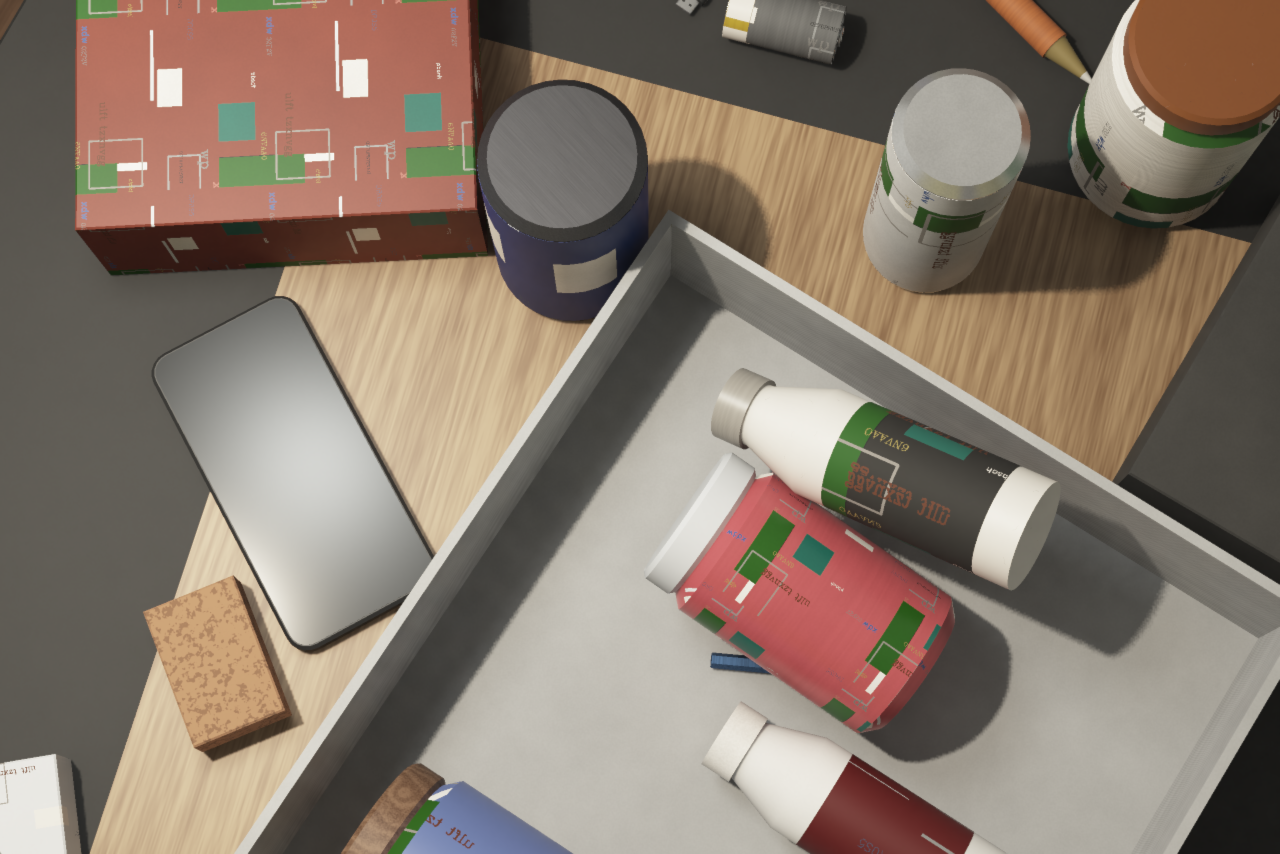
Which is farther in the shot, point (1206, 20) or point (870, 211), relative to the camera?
point (870, 211)

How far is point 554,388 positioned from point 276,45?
0.622 feet

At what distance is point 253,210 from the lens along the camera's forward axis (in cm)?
95.4

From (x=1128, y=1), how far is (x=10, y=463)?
53.0cm

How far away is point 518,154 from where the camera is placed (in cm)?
90.0

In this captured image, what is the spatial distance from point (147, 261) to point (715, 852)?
0.346m

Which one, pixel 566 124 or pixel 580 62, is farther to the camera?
pixel 580 62

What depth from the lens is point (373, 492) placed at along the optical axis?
3.236 feet

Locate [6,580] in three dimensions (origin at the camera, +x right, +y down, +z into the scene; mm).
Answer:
(-267, 65, 988)

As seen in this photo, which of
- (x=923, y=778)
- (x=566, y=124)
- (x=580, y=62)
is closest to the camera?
(x=566, y=124)

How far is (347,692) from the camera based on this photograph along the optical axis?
0.901m

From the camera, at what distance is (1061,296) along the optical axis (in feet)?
3.322

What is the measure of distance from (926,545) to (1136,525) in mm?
98

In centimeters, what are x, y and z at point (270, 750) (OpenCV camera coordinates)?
(-15.3, 13.4, 97.1)

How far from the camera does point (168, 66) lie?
38.13 inches

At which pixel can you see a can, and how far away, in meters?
(944, 178), 0.884 meters

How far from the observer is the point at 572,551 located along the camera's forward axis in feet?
3.234

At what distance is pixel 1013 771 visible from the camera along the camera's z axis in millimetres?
964
